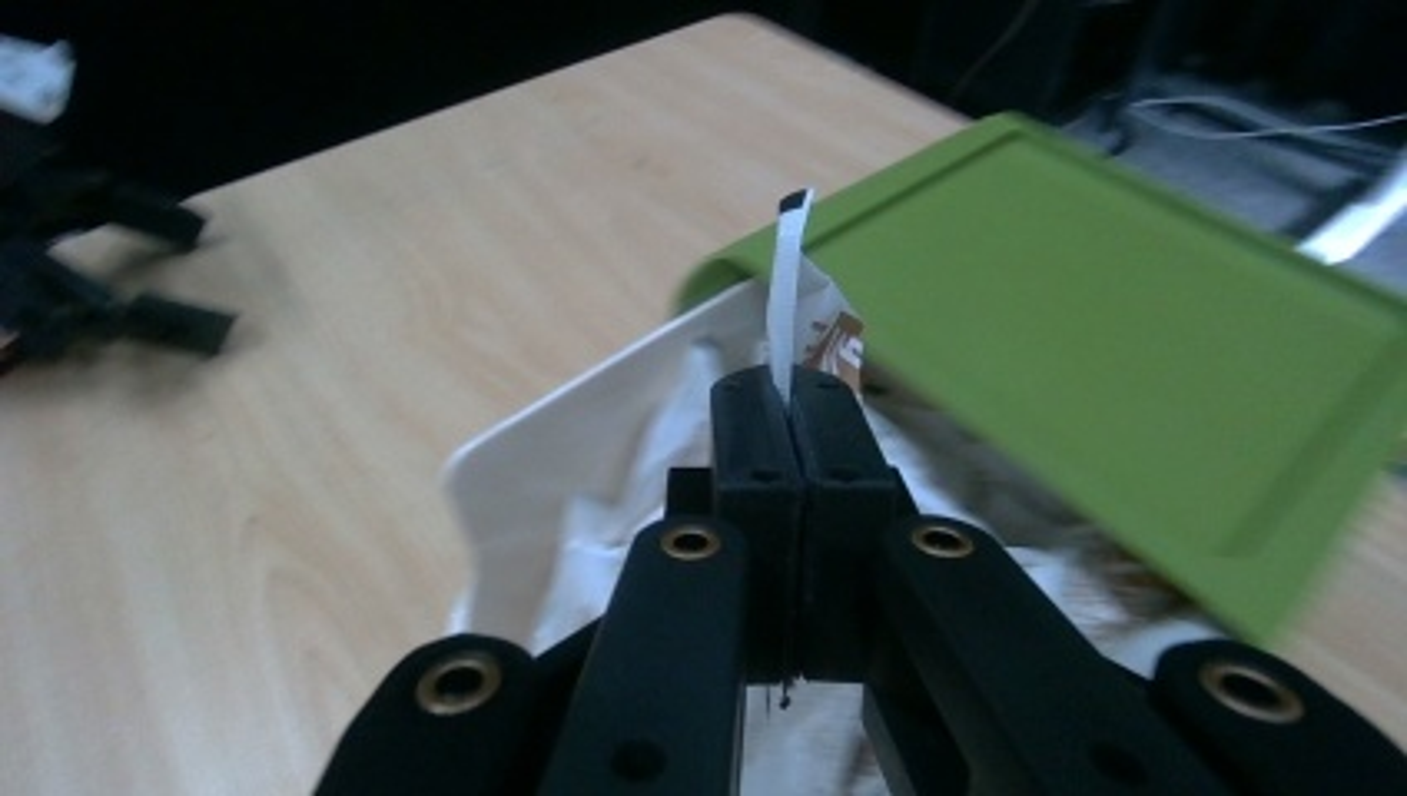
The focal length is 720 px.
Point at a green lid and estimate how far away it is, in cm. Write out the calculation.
Pixel: (1126, 333)
Endpoints: (908, 160), (1363, 494)
Size in the image = sqrt((1363 - 908)^2 + (494 - 160)^2) = 564 px
True size ≈ 13.6 cm
Depth = focal length * true size / size in the image = 720 * 13.6 / 564 = 17.4 cm
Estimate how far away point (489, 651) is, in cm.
6.1
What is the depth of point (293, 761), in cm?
22.6
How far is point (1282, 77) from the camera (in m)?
1.71
